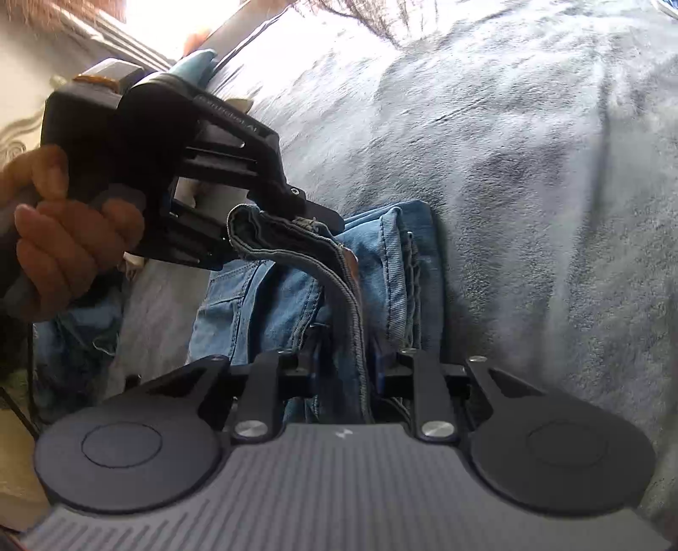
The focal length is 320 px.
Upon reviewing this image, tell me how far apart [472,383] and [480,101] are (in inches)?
11.44

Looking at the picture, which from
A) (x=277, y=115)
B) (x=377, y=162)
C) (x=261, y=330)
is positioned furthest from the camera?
(x=277, y=115)

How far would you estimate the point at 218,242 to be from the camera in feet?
0.603

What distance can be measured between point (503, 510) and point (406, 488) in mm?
17

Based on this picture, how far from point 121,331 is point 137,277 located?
0.120 metres

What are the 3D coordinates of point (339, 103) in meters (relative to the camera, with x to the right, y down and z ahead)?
(-0.007, -0.221, 0.386)

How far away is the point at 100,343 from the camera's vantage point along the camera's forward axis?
515mm

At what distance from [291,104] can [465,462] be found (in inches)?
20.98

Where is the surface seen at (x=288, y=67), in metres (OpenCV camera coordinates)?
(-0.123, -0.445, 0.595)

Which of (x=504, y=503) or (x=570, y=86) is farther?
(x=570, y=86)

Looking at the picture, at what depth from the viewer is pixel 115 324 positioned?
1.760ft

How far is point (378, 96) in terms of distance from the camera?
345 mm

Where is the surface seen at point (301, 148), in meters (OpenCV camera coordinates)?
(-0.055, -0.155, 0.389)

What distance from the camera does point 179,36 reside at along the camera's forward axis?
64.54 inches

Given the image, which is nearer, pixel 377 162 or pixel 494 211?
pixel 494 211

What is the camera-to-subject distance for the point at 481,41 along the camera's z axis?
12.32 inches

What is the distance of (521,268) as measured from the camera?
0.622 ft

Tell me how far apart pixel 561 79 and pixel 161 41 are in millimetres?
2206

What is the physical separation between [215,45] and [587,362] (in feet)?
7.601

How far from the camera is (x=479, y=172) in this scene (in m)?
0.230

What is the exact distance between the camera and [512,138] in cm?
23.0

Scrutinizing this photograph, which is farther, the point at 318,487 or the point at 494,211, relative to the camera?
the point at 494,211

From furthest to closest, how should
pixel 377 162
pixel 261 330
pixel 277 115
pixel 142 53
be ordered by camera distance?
pixel 142 53 → pixel 277 115 → pixel 377 162 → pixel 261 330
